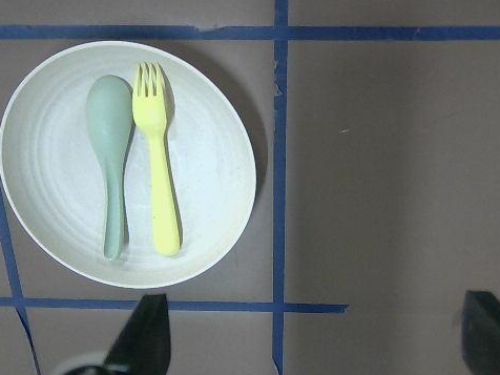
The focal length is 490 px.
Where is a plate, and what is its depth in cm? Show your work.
Location: (50, 172)
Edge pixels: (32, 71), (220, 258)
Size in pixels = sqrt((220 - 32)^2 + (258 - 71)^2) = 265 px
True size ≈ 19.7 cm
Distance = focal length * true size / size in pixels = 490 * 19.7 / 265 = 36.4 cm
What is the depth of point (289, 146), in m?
0.39
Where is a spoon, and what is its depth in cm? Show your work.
Location: (108, 101)
Edge pixels: (109, 76), (109, 259)
Size in pixels = 259 - 76 = 183 px
True size ≈ 15.0 cm
Distance = focal length * true size / size in pixels = 490 * 15.0 / 183 = 40.2 cm
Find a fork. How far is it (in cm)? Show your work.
Location: (148, 102)
Edge pixels: (144, 63), (164, 254)
Size in pixels = sqrt((164 - 144)^2 + (254 - 63)^2) = 192 px
True size ≈ 15.6 cm
Distance = focal length * true size / size in pixels = 490 * 15.6 / 192 = 39.8 cm
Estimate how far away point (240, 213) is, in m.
0.40
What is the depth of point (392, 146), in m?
0.39
